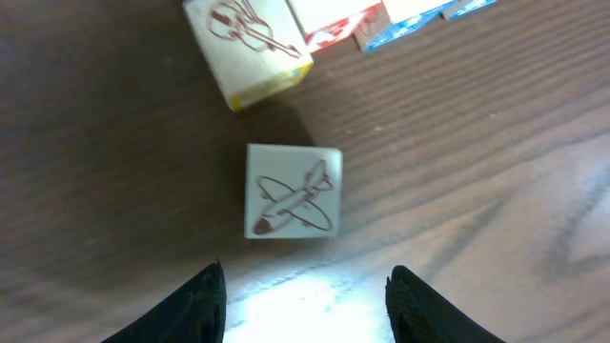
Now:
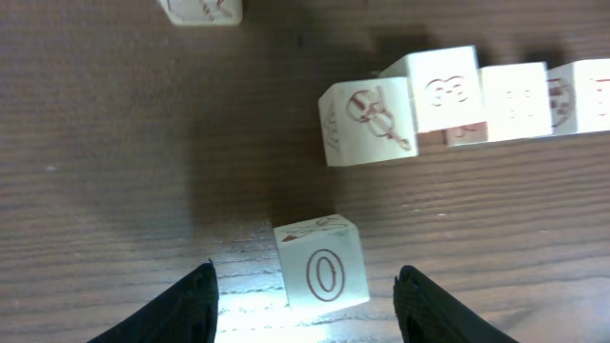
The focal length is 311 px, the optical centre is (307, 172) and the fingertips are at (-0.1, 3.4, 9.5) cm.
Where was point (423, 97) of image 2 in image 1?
out of view
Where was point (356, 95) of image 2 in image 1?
[215, 8]
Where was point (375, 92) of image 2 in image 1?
[237, 0]
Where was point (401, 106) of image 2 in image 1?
[275, 7]
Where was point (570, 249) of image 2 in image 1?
[525, 126]
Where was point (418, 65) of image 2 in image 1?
out of view
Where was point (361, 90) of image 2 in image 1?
[218, 1]
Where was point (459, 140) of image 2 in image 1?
[369, 38]
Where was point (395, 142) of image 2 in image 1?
[282, 52]
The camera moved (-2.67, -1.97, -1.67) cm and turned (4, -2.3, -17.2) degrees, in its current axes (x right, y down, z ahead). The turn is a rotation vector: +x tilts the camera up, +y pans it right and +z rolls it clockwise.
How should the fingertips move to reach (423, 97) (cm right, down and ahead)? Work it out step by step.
Match in image 1: out of view, so can't triangulate
Depth by eye ≈ 11.7 cm
Right of the camera = (x - centre x) × depth / focal length = (423 - 307) × 11.7 / 311 = 4.4 cm
Down from the camera = (y - centre y) × depth / focal length = (97 - 172) × 11.7 / 311 = -2.8 cm
From the fingertips = (right, down, depth) - fingertips = (4.4, -2.8, 11.7) - (-0.1, 3.4, 9.5) = (4.5, -6.2, 2.2) cm
Between the fingers? no
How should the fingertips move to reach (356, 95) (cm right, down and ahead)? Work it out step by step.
Match in image 1: (215, 8)
Lens distortion: small
Corrected for the turn = (215, 8) rotated by (-4, 2.3, 17.2) degrees = (278, 19)
Parallax in x = 278 - 356 = -78 px
Pixels from centre = 278 - 307 = -29 px
Depth = (focal length × move right - pixels from centre × move ahead) / parallax = (311 × (-2.67) - (-29) × (-1.67)) / (-78) = (-830.37 - 48.43) / (-78) = -878.8 / (-78) = 11.3 cm
Right of the camera = (x - centre x) × depth / focal length = (356 - 307) × 11.3 / 311 = 1.8 cm
Down from the camera = (y - centre y) × depth / focal length = (95 - 172) × 11.3 / 311 = -2.8 cm
From the fingertips = (right, down, depth) - fingertips = (1.8, -2.8, 11.3) - (-0.1, 3.4, 9.5) = (1.9, -6.2, 1.8) cm
Between the fingers? no
